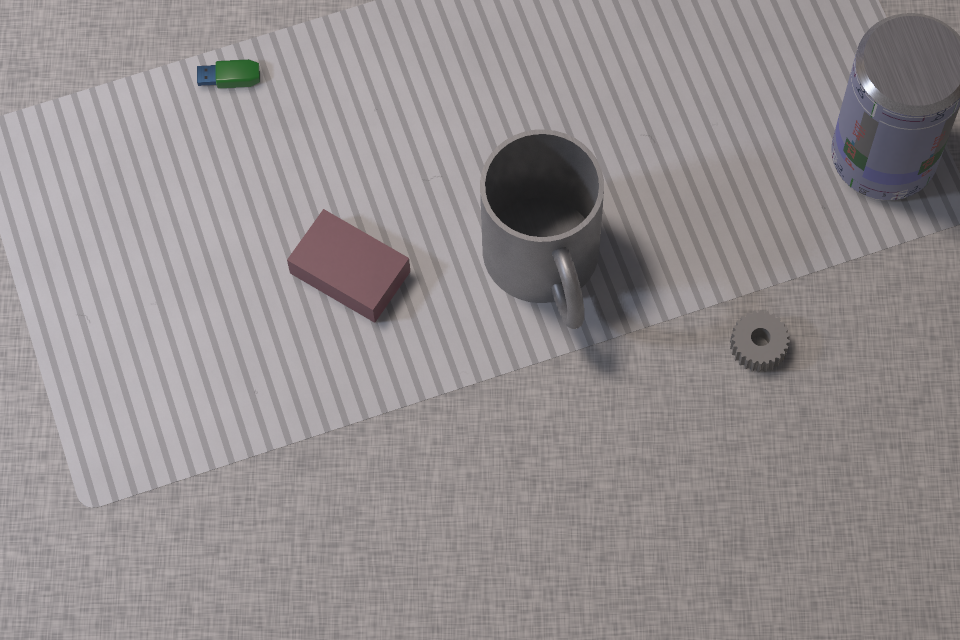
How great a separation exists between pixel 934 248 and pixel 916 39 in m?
0.15

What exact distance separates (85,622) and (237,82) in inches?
13.84

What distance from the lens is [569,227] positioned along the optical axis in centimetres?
143.7

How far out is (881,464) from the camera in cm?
138.1

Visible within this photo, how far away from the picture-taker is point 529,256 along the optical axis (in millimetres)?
1360

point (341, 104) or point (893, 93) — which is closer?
point (893, 93)

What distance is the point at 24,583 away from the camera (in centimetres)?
136.2

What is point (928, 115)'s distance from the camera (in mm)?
1336

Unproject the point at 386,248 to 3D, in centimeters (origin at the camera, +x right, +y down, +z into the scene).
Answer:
(-5.6, -4.3, 141.5)

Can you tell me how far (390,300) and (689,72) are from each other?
241 mm

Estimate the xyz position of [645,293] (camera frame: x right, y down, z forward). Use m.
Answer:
(0.100, -0.016, 1.424)

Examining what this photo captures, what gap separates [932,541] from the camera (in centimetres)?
136.3

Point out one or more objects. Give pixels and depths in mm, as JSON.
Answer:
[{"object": "plug", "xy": [229, 74], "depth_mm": 1473}, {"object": "can", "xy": [898, 106], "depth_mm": 1334}]

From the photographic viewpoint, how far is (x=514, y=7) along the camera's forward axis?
1.50 meters

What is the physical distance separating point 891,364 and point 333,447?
335 mm

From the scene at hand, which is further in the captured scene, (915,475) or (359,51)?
(359,51)

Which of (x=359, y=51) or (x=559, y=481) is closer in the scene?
(x=559, y=481)

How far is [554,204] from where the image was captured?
1.44 metres
